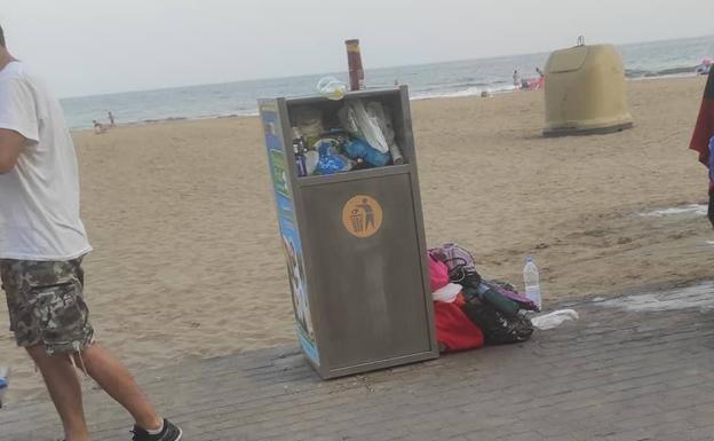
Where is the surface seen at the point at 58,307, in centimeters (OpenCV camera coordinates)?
(-113, 33, 291)

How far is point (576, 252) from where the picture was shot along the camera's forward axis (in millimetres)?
7012

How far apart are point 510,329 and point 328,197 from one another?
1.26m

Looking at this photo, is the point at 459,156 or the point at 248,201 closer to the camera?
the point at 248,201

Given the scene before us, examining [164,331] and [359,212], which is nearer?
[359,212]

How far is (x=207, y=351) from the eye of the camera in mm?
5148

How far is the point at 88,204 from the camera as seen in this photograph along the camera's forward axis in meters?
12.8

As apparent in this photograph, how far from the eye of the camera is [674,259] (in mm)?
5891

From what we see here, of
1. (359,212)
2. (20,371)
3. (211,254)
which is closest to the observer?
(359,212)

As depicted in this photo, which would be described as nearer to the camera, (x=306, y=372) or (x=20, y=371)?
(x=306, y=372)

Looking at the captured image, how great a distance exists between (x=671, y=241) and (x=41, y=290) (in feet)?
18.0

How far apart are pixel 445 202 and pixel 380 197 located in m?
6.74

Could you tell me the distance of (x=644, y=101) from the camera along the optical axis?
73.3 feet

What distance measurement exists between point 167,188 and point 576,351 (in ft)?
36.3

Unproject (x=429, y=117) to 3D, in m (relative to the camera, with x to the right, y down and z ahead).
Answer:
(2.38, -3.38, 25.09)

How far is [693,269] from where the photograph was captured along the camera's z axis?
544 cm

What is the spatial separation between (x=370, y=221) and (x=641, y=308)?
189cm

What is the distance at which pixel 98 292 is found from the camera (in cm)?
712

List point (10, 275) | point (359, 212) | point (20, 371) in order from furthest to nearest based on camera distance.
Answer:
1. point (20, 371)
2. point (359, 212)
3. point (10, 275)

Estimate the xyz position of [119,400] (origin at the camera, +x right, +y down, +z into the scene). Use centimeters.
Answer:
(-97, 73, 311)

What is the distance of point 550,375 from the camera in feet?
12.1

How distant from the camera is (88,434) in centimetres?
325

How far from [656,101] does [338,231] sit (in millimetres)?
20392
